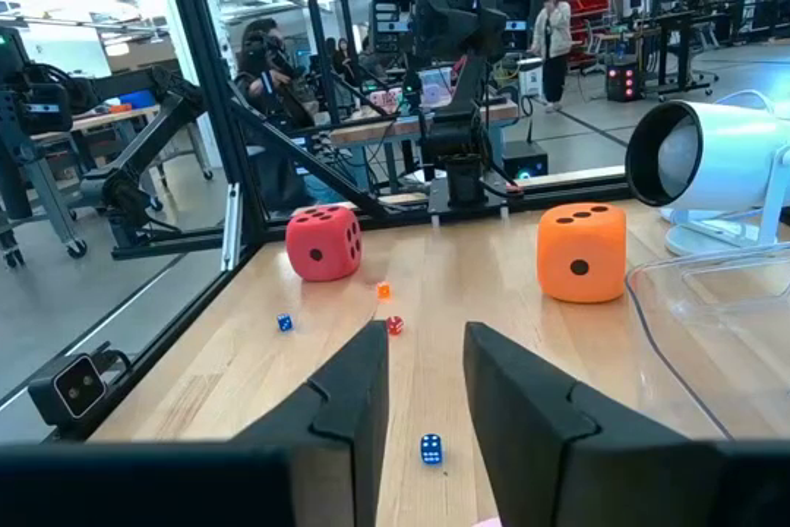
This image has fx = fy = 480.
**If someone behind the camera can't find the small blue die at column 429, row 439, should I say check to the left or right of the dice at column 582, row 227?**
left

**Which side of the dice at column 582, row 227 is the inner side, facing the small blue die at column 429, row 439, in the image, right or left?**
left

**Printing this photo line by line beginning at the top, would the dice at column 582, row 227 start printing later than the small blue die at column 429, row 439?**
no

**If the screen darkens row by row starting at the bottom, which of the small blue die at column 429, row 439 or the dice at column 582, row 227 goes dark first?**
the small blue die

